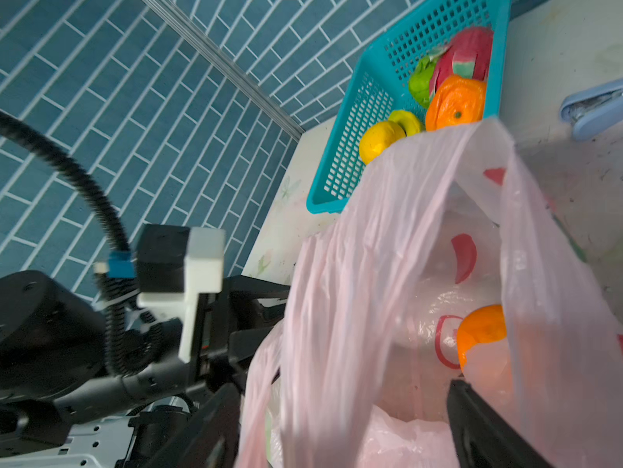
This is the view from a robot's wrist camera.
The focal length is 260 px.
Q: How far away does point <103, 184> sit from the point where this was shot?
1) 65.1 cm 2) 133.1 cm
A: 1
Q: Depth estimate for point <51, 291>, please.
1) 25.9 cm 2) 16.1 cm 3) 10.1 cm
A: 2
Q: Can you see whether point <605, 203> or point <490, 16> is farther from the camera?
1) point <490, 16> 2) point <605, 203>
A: 1
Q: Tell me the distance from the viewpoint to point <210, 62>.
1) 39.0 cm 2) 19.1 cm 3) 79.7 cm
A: 3
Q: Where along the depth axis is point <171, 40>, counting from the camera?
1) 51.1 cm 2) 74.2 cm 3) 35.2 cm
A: 2
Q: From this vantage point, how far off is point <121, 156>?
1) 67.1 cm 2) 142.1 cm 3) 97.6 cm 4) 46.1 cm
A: 1
